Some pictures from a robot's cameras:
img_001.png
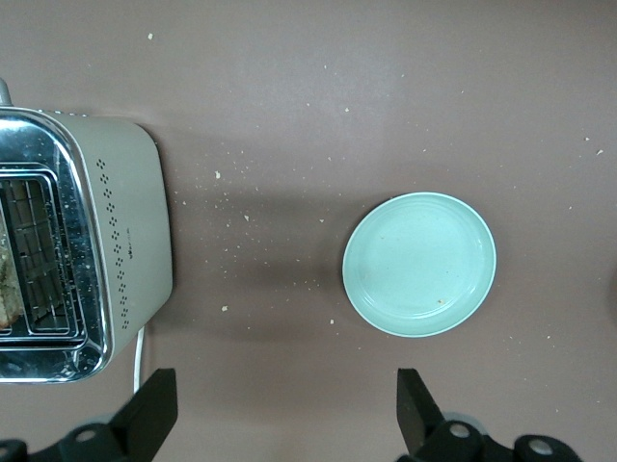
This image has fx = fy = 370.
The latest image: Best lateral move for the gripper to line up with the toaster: left.
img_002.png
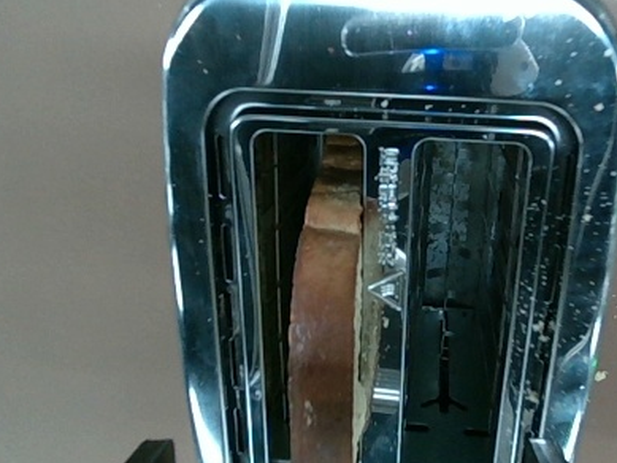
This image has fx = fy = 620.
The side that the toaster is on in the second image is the right.
